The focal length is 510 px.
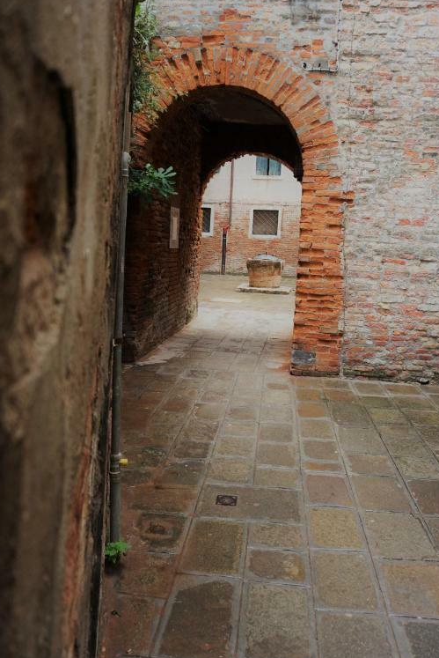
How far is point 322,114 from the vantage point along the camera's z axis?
16.9 feet

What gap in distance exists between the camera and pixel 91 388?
3.42ft

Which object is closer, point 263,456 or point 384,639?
point 384,639

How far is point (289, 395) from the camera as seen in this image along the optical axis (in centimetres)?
495

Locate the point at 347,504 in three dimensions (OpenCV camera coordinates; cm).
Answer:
(74, 100, 294)

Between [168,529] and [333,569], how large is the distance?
0.84 m

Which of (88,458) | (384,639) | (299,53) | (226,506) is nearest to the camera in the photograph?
(88,458)

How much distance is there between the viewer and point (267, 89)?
5186mm

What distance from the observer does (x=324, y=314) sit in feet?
17.9

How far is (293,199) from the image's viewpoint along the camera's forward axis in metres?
20.1

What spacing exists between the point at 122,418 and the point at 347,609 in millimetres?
2374

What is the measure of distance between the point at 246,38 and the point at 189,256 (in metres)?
3.82

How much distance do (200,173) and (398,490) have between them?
23.8 ft

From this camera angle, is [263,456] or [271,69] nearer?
[263,456]

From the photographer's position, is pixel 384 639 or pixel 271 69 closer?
pixel 384 639

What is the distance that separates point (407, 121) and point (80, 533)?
17.4 feet

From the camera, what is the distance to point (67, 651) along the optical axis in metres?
0.91

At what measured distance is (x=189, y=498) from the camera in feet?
9.68

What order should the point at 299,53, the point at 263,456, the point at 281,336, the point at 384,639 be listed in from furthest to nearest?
1. the point at 281,336
2. the point at 299,53
3. the point at 263,456
4. the point at 384,639

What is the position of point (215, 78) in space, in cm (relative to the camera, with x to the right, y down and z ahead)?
(-5, -266, 525)

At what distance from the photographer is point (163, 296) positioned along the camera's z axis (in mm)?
6847

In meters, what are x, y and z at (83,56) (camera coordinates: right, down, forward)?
(-0.18, -0.35, 0.65)

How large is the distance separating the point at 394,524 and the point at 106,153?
2.51 m
